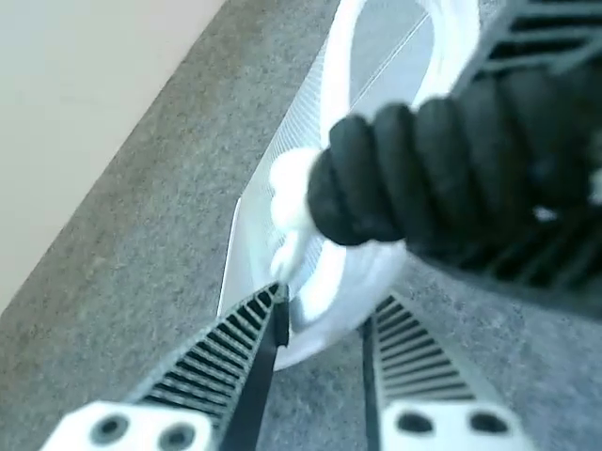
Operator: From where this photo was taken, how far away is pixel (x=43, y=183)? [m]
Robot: about 0.445 m
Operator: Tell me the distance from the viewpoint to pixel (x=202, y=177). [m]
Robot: about 0.384 m
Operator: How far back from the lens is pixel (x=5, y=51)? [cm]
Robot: about 40.5 cm
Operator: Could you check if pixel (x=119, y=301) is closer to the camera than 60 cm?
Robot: yes
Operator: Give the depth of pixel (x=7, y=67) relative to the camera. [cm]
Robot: about 40.9 cm
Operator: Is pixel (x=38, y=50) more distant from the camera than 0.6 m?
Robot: no
